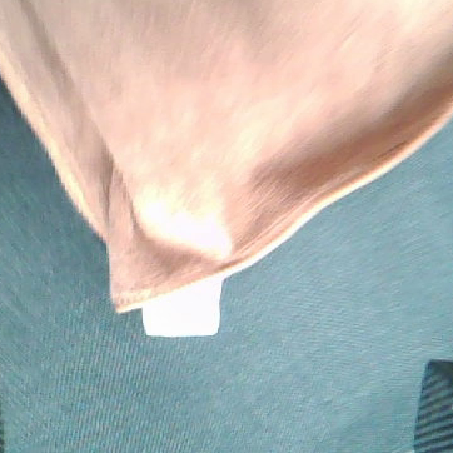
I need to move sideways to line up with the small white tag at (184, 313), and the move is eight millimetres left.
Counting only the direction the gripper points, the brown towel at (204, 109) is ahead of the jaw tips by one hundred twenty millimetres.
On the wrist cam picture, the brown towel at (204, 109) is away from where the fingers aim, vertically, by forty millimetres up.
Along where the gripper points, the separation between its tips and the small white tag at (184, 313) is one hundred thirteen millimetres.
